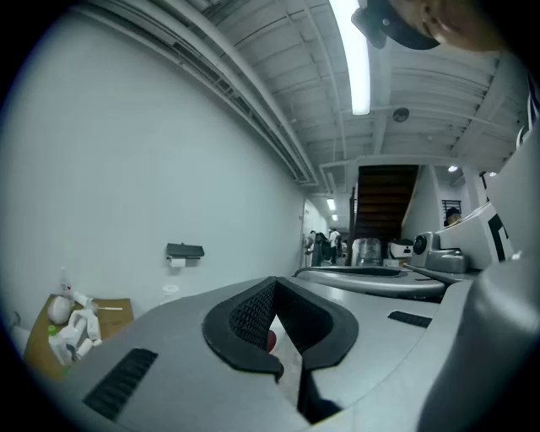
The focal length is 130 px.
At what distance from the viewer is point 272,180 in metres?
1.957

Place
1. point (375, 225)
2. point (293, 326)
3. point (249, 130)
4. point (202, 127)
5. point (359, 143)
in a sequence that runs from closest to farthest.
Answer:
point (293, 326) → point (202, 127) → point (249, 130) → point (359, 143) → point (375, 225)

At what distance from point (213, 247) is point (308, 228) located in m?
2.999

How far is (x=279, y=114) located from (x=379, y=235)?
3594 millimetres

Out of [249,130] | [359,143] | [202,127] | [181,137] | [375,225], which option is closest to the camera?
[181,137]

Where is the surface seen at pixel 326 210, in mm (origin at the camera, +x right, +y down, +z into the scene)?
(1925, -157, 4464)

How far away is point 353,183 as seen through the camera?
265.6cm

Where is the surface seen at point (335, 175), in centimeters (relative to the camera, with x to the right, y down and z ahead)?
(138.3, -87.0, 262.4)

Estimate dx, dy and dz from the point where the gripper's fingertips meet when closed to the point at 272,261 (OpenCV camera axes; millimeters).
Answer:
(-15, 724, 1915)

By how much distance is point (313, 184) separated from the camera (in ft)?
9.030

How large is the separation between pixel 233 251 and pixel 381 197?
303.8cm

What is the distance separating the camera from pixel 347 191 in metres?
3.087

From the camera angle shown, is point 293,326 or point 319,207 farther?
point 319,207

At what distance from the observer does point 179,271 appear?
0.822 m

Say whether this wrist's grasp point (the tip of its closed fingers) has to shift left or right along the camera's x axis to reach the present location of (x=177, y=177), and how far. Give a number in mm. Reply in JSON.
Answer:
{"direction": "left", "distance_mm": 727}

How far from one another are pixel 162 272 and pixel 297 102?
220.0 centimetres

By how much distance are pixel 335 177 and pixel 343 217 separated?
2528mm

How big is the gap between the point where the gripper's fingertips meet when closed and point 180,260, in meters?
0.998

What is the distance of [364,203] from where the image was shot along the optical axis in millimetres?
2605

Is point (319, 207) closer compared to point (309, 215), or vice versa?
point (309, 215)

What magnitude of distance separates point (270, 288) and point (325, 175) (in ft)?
8.804

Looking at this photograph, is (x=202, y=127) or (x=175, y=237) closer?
(x=175, y=237)

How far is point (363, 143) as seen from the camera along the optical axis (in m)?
1.656

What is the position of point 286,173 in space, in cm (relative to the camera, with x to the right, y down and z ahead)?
(25.3, -80.3, 239.4)

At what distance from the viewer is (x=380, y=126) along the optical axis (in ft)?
3.838

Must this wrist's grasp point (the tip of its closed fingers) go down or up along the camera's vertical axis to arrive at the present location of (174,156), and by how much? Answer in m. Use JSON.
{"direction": "up", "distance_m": 0.490}

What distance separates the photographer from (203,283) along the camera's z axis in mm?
996
